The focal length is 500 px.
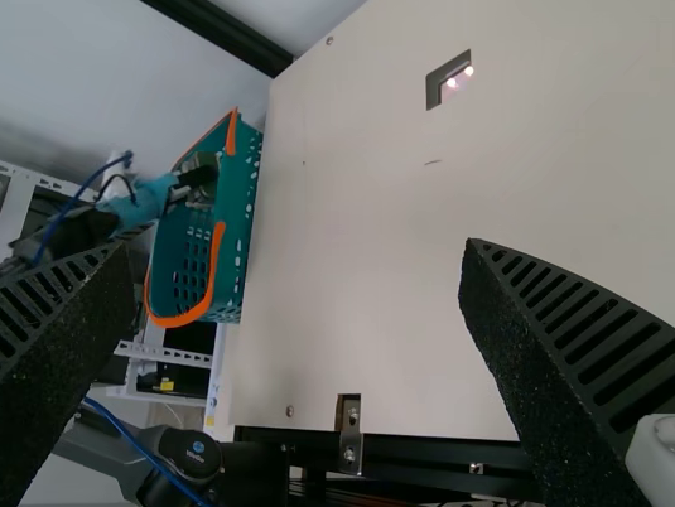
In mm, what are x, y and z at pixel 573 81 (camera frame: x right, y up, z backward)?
(208, 152, -440)

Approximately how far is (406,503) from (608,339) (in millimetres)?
449

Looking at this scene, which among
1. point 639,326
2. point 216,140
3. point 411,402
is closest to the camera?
point 639,326

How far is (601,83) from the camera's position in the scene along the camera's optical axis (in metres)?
0.42

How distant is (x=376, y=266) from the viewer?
1.860 feet

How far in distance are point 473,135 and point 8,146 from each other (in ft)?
4.17

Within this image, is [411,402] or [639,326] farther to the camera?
[411,402]

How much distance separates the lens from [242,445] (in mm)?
598

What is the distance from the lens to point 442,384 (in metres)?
0.46

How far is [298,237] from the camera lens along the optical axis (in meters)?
0.71

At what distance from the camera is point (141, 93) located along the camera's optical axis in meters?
1.06

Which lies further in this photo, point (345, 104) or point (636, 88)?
point (345, 104)

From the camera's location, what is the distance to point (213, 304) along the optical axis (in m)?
0.78

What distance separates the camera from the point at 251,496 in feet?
1.83

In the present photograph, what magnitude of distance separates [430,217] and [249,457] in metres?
0.35

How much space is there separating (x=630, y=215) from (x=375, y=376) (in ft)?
0.93

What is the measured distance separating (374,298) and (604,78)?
0.30 meters

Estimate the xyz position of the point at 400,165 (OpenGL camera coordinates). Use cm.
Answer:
(7.3, 10.2, -58.2)

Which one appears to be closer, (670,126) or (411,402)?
(670,126)

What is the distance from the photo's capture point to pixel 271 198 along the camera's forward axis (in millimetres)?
795

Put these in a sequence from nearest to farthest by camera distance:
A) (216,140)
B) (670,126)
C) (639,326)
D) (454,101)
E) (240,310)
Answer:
1. (639,326)
2. (670,126)
3. (454,101)
4. (240,310)
5. (216,140)

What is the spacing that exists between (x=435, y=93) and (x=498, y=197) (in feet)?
0.55

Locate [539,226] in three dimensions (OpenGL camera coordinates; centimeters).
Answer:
(17.3, 2.3, -42.8)
